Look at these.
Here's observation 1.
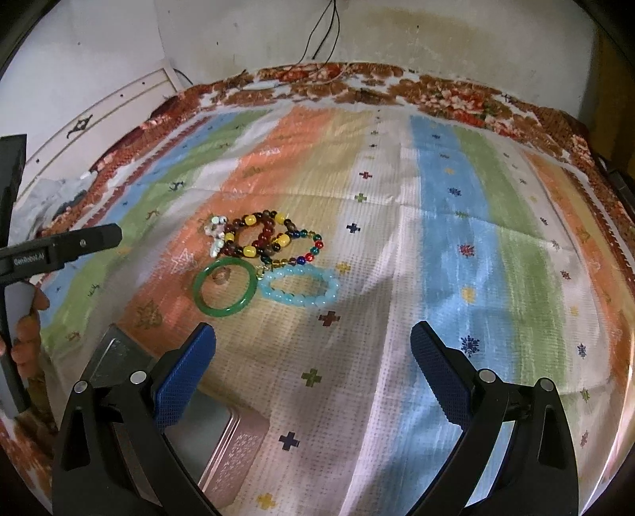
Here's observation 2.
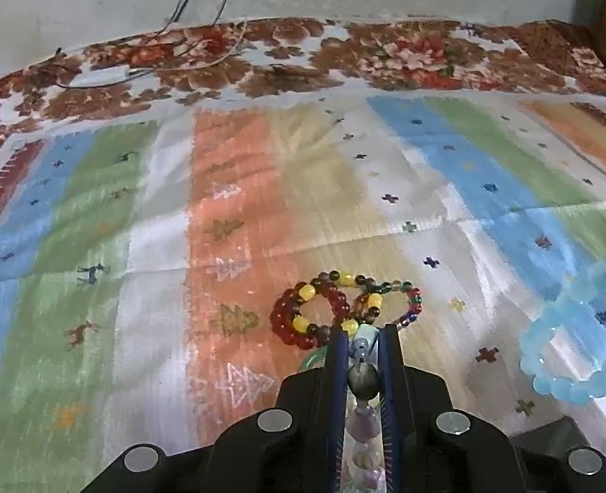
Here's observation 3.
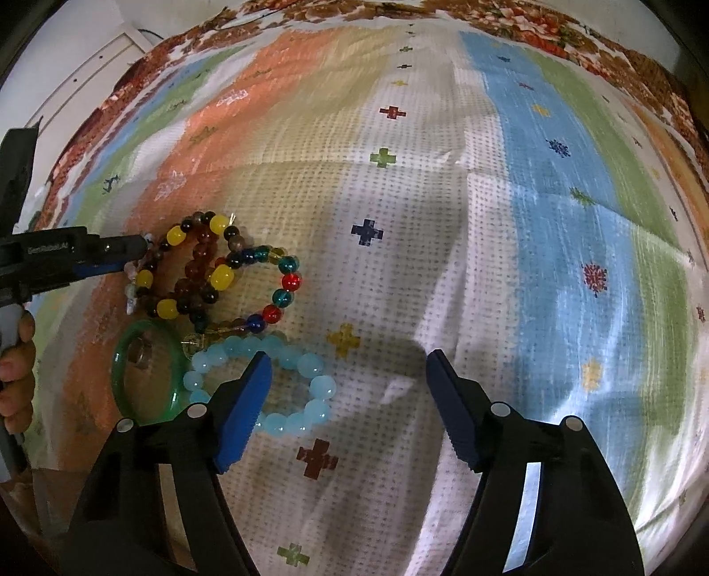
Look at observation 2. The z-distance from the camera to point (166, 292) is fifteen inches.
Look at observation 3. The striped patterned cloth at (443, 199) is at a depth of six inches.
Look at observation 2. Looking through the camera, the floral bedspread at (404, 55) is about thirty-seven inches away.
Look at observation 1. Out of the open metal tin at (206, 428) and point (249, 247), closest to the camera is the open metal tin at (206, 428).
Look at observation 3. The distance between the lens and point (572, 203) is five inches.
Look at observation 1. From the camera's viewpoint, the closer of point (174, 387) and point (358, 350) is point (174, 387).
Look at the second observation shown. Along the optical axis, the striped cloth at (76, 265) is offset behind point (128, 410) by five inches.
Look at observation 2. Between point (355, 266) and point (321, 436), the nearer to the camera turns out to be point (321, 436).
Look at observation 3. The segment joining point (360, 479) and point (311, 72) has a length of fourteen inches.
